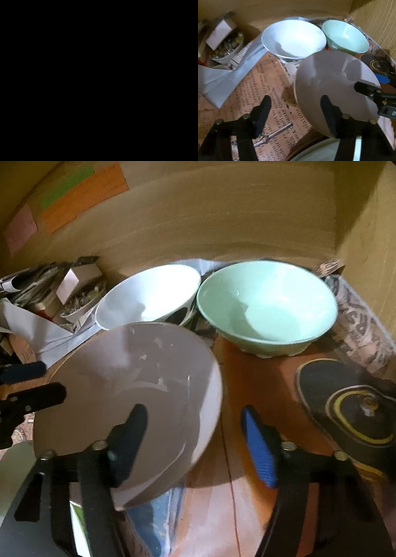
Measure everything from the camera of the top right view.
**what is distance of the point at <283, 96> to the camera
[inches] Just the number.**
7.1

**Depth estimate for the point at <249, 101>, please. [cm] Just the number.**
17.0

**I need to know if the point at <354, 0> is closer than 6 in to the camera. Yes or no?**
No.

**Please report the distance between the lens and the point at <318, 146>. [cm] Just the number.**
10.5

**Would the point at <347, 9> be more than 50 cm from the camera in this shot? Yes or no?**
No.

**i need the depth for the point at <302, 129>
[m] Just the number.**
0.150

